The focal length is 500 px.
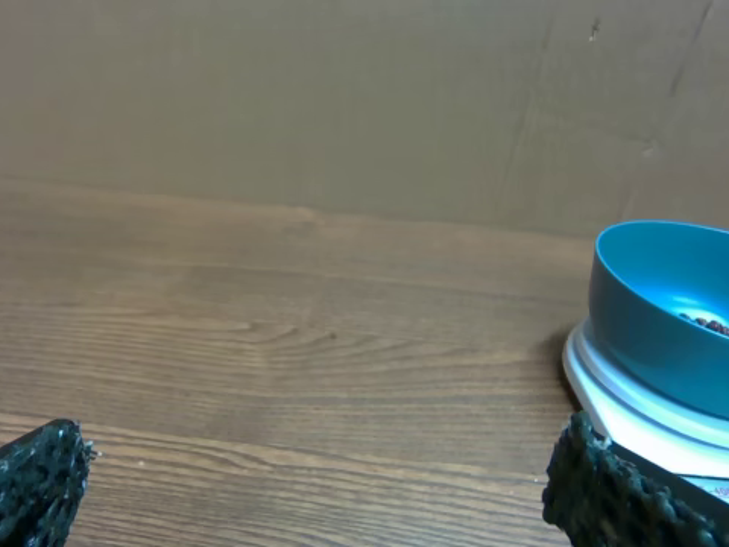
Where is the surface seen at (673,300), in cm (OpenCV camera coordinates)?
(24.5, 2.1, 41.0)

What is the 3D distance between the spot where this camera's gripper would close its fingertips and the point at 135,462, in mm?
232

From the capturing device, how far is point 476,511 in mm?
278

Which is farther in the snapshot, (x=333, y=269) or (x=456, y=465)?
(x=333, y=269)

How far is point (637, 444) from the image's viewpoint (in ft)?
1.007

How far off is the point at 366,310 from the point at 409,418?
125 mm

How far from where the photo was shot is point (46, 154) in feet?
1.946

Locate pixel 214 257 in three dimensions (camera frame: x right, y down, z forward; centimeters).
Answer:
(-15.1, -1.6, 48.7)

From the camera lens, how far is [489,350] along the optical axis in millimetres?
408

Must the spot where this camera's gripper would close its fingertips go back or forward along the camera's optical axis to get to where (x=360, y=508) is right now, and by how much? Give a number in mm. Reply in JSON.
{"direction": "forward", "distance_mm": 176}

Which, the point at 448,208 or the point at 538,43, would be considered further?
the point at 448,208

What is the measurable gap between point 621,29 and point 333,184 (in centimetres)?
34.1

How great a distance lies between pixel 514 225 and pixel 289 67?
0.330 m

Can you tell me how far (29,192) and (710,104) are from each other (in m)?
0.787

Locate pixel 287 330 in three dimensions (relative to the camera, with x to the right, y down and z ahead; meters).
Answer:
(-0.063, 0.046, 0.399)

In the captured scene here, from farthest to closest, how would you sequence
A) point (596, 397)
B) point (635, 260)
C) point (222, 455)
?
point (635, 260), point (596, 397), point (222, 455)

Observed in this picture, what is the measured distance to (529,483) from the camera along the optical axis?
0.982ft

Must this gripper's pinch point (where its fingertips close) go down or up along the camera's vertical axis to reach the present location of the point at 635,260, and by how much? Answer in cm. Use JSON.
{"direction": "up", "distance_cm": 4.4}

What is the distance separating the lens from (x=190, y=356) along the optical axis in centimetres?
35.8

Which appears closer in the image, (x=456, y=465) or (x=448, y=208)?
(x=456, y=465)

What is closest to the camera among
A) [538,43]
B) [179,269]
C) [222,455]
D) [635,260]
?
[222,455]

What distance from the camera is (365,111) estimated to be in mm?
563

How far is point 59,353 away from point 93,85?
1.174ft

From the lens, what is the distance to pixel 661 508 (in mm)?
71

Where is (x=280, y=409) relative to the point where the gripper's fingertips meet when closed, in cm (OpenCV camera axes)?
(-4.8, 5.7, 23.0)

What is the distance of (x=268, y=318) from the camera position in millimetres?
411

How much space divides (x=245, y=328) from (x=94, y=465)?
0.152m
